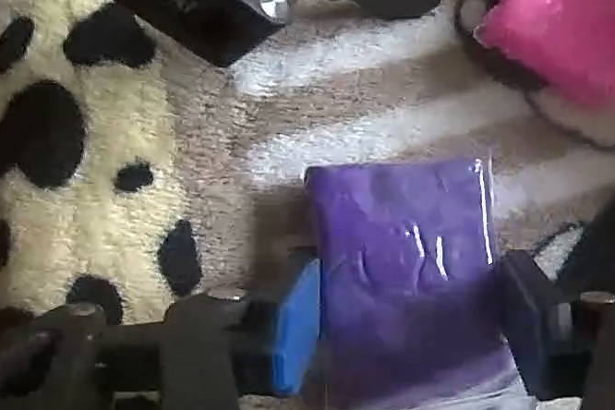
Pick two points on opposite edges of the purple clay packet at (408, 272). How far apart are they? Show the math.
True size ≈ 4.8 cm
Opposite edges: (397, 163), (422, 402)
Apparent size = √((422 - 397)² + (402 - 163)²) = 240 px
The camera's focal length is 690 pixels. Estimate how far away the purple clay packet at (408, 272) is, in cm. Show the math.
Distance = focal length · true size / apparent size = 690 · 4.8 / 240 = 13.8 cm
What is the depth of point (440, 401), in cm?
13.4
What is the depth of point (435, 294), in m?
0.129
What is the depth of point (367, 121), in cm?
16.8
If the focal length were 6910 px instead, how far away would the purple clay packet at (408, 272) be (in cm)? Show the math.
Distance = focal length · true size / apparent size = 6910 · 4.8 / 240 = 138.2 cm
